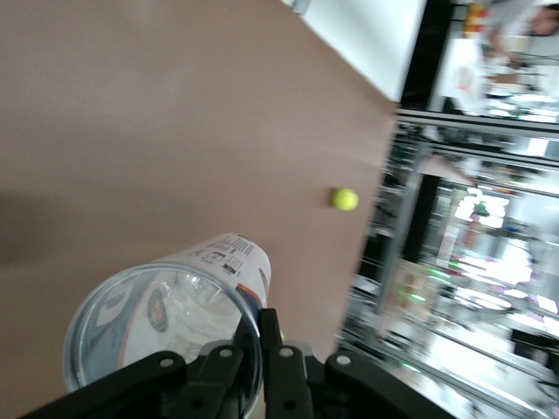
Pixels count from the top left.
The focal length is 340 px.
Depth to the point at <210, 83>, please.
21.8 inches

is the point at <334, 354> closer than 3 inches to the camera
no

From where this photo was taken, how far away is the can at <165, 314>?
7.3 inches

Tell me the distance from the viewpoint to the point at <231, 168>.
25.6 inches

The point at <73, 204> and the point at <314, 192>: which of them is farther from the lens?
the point at <314, 192>

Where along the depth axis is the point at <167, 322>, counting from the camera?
7.3 inches

